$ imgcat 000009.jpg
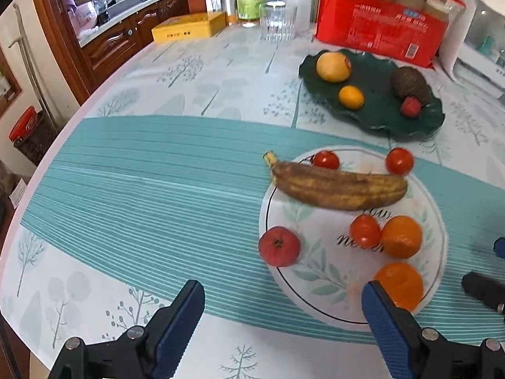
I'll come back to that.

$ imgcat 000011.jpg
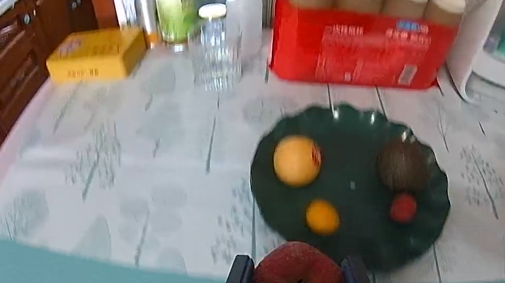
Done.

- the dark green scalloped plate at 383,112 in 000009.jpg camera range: 0.31 metres
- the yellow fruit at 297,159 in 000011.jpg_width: 0.05 metres
